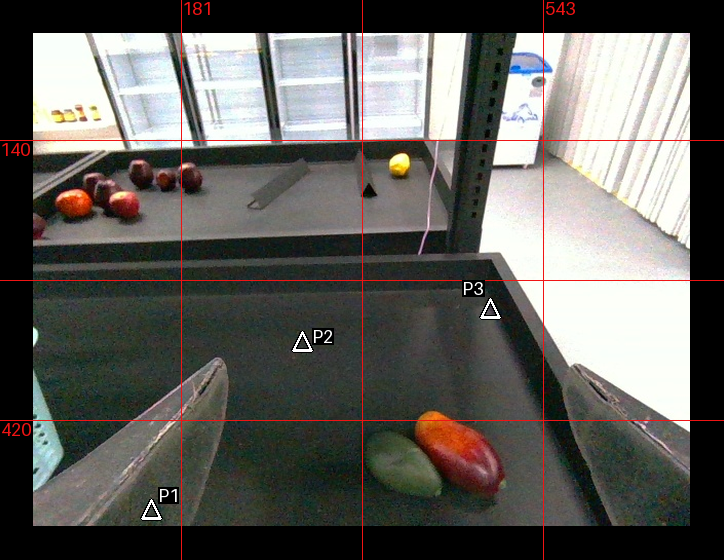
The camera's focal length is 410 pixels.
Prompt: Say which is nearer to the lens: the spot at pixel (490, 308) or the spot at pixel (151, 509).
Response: the spot at pixel (151, 509)

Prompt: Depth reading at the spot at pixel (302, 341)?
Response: 0.720 metres

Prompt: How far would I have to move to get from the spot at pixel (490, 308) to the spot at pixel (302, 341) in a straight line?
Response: 0.362 metres

